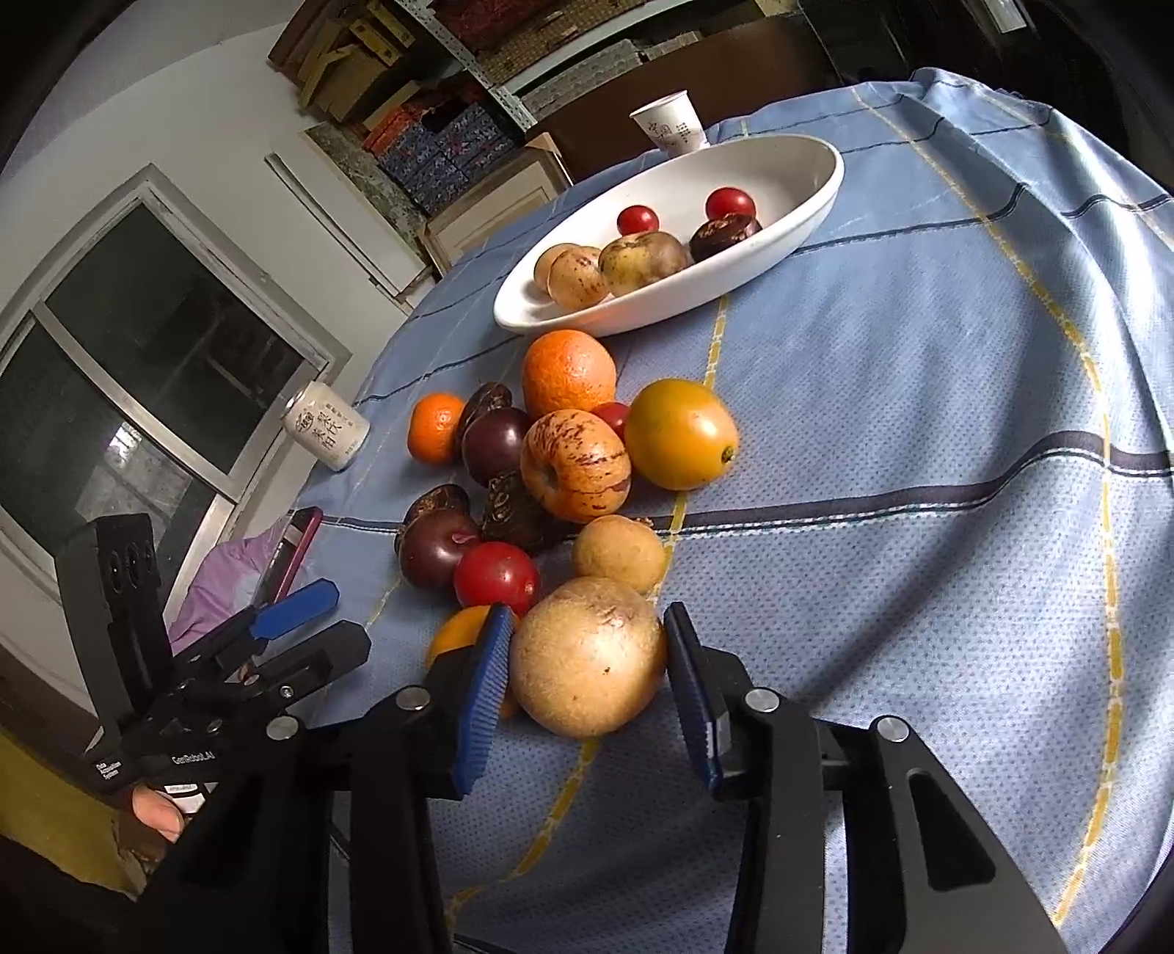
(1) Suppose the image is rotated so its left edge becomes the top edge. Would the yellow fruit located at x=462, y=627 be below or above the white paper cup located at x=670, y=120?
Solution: above
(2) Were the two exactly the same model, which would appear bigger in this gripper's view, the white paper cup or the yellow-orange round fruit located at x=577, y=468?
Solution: the yellow-orange round fruit
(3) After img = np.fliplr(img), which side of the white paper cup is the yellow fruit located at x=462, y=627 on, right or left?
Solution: right
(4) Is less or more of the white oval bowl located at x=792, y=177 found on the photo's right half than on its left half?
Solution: more
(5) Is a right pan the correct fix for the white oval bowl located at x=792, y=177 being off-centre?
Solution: yes
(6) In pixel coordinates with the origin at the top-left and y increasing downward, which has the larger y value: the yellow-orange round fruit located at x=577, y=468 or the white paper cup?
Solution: the yellow-orange round fruit
